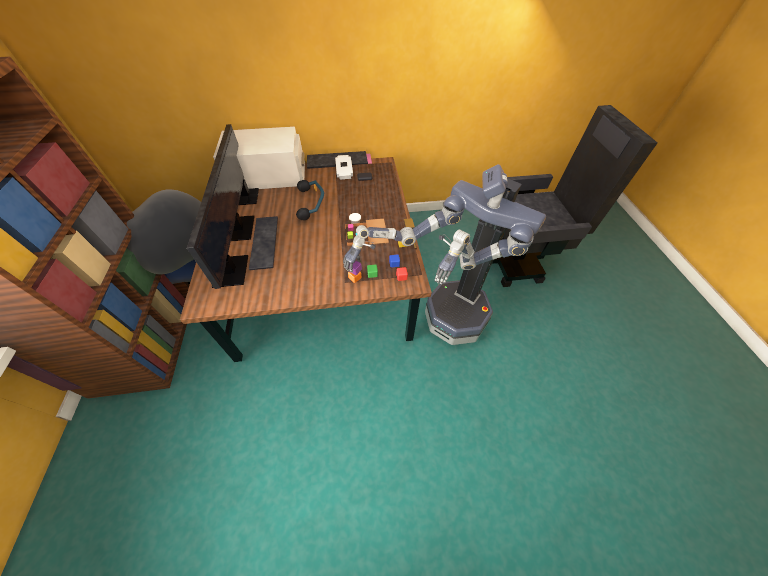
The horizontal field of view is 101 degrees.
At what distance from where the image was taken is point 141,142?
2.70 meters

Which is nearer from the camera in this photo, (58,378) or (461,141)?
(58,378)

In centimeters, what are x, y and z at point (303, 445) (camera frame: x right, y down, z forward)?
(-55.1, 107.7, 218.5)

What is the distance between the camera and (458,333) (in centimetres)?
246.6

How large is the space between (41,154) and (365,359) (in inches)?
87.82

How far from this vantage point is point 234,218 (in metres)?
2.27

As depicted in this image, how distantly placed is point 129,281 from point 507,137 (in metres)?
3.40

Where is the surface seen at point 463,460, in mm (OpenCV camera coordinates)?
(532, 1155, 2139)

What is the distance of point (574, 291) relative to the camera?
9.843 ft

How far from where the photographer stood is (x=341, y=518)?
1.94 meters

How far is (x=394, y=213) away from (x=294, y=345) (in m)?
1.35

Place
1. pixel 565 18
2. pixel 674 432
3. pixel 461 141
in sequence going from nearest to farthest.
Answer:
1. pixel 674 432
2. pixel 565 18
3. pixel 461 141

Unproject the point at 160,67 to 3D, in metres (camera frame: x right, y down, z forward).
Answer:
(-1.617, -1.595, 2.311)

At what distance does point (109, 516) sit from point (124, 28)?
3.11 meters

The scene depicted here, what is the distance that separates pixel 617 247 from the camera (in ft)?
11.00

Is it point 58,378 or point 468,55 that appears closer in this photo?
point 58,378

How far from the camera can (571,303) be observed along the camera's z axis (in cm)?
291.7

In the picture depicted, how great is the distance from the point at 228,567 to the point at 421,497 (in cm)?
116.2

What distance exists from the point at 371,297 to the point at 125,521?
200.2 cm

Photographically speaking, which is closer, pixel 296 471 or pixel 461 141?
pixel 296 471

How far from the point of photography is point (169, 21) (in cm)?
212.3

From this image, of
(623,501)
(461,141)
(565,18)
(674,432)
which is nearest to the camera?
(623,501)

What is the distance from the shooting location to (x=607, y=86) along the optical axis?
9.399ft
